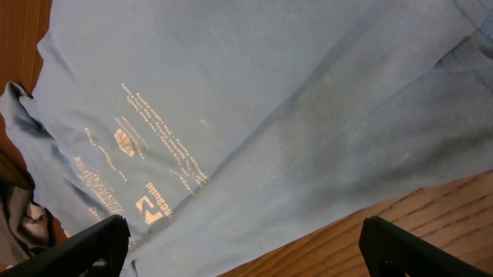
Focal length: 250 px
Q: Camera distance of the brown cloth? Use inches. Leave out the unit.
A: 20.9
